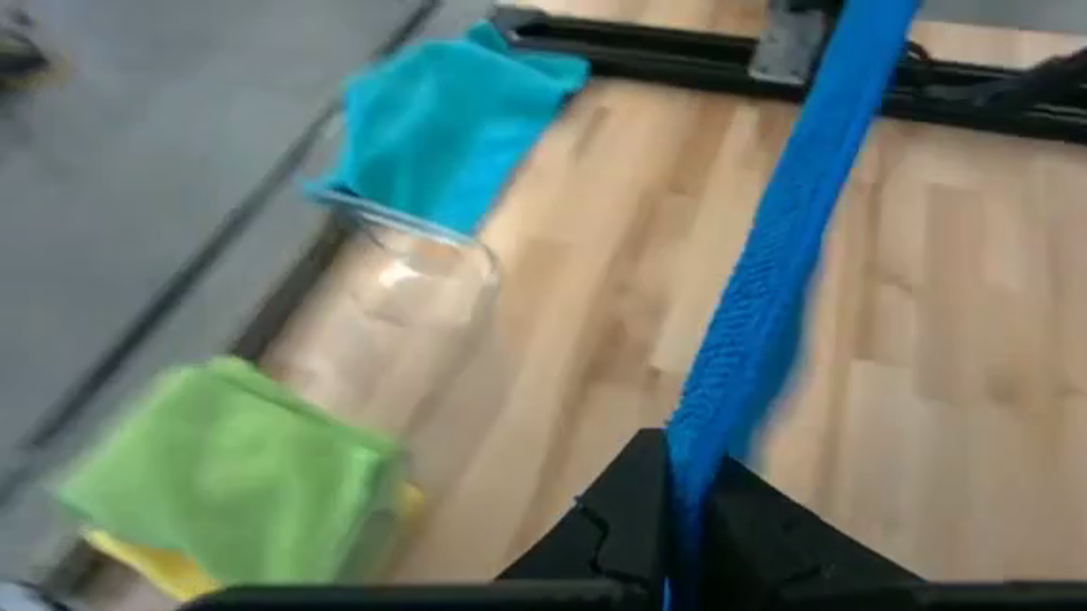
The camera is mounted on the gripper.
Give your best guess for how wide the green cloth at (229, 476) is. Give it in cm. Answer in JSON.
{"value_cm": 9.2}
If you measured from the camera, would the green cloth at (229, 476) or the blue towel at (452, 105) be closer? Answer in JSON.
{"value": "green cloth"}
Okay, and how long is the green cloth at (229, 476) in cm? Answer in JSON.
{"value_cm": 13.8}
